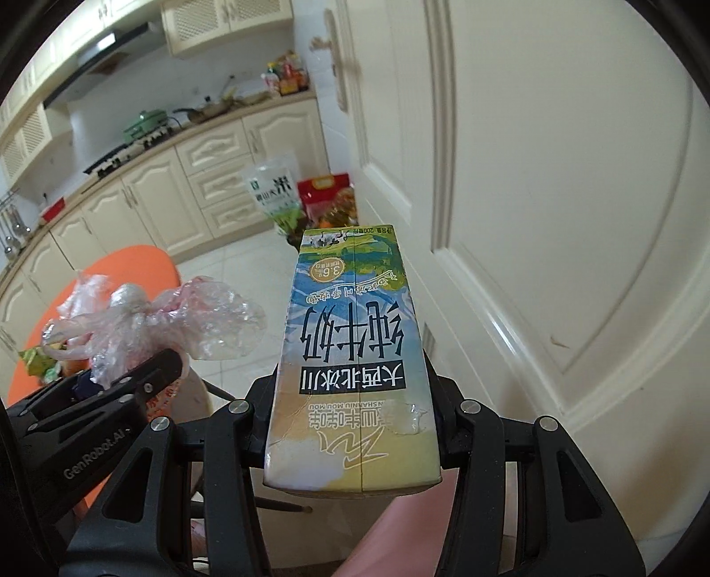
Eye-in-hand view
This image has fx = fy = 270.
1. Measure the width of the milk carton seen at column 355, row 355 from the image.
About 49 mm.
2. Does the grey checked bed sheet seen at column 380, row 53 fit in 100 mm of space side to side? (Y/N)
This photo doesn't show any grey checked bed sheet.
